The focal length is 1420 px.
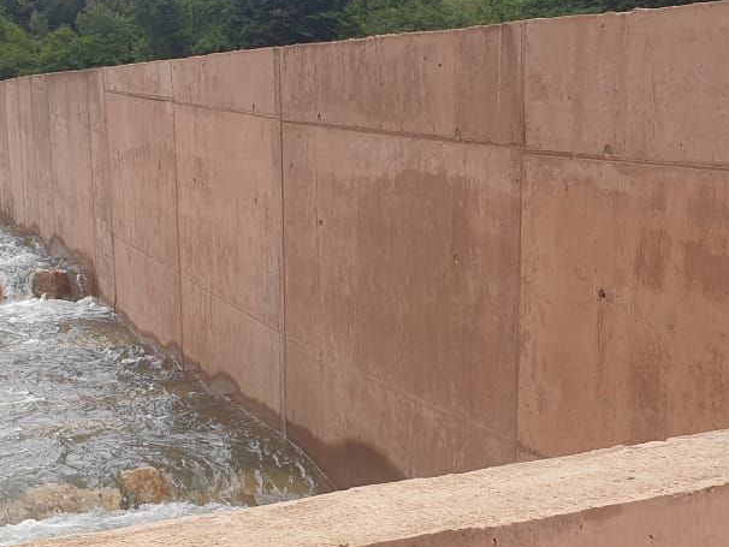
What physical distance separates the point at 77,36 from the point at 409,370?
50401mm

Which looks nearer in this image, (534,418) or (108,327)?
(534,418)

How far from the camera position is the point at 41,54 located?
5479 centimetres

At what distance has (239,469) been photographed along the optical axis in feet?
32.4

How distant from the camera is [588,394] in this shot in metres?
6.66

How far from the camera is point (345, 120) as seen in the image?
9.18m

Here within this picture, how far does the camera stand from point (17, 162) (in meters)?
23.1

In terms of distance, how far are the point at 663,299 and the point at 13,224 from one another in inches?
747

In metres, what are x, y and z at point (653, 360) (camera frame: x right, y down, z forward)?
(1.25, 0.38, 6.18)

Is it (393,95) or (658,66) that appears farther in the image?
(393,95)

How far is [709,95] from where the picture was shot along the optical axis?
5.82m

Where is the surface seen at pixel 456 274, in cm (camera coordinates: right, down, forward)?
(51, 1, 788)

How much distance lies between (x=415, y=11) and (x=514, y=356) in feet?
119

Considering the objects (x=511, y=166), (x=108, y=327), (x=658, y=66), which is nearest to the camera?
(x=658, y=66)

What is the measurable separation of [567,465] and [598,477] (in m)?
0.19

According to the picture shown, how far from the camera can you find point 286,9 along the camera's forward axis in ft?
148

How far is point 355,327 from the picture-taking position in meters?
9.20

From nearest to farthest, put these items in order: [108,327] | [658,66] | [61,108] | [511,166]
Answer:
1. [658,66]
2. [511,166]
3. [108,327]
4. [61,108]

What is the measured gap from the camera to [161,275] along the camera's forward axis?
13607 millimetres

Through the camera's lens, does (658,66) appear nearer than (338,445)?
Yes

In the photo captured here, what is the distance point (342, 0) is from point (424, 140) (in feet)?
125

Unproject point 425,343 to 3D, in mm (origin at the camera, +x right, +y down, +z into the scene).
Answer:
(353, 409, 8280)

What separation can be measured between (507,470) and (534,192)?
351cm
